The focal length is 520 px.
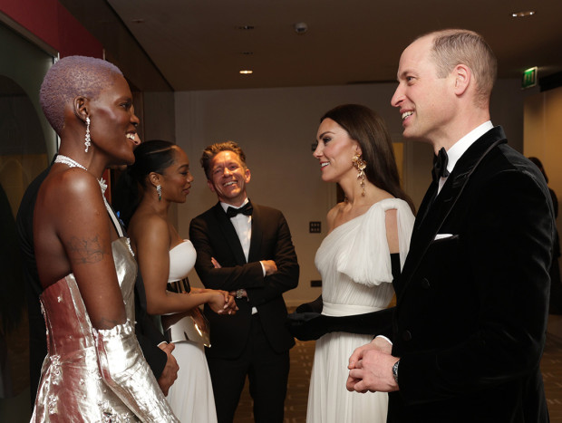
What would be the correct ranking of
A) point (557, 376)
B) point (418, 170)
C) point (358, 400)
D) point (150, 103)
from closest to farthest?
point (358, 400), point (557, 376), point (150, 103), point (418, 170)

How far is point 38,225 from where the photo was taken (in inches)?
51.5

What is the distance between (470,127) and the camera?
4.32 feet

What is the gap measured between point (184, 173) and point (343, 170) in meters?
0.81

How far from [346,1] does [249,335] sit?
3.04 m

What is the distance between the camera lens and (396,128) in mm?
8617

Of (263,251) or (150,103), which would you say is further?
(150,103)

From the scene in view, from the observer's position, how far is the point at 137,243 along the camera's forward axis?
2318 mm

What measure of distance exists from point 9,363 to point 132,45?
395 centimetres

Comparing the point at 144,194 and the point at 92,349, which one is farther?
the point at 144,194

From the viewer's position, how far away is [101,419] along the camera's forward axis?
1.31 meters

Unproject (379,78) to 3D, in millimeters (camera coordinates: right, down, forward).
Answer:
(1500, -2033, 8000)

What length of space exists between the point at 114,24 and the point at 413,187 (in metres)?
5.63

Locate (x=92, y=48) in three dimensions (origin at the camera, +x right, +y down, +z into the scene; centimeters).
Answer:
(-122, -106, 341)

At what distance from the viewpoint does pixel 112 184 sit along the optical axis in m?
4.20

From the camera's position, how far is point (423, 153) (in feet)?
28.1

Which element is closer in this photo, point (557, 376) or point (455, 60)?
point (455, 60)

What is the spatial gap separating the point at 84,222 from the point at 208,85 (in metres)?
7.22

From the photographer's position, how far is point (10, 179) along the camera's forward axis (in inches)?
85.2

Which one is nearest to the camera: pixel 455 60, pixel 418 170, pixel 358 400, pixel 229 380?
pixel 455 60

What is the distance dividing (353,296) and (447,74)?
1247 millimetres

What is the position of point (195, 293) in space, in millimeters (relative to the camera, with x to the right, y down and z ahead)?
(-417, 401, 2551)

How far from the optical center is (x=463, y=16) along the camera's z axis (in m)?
5.03
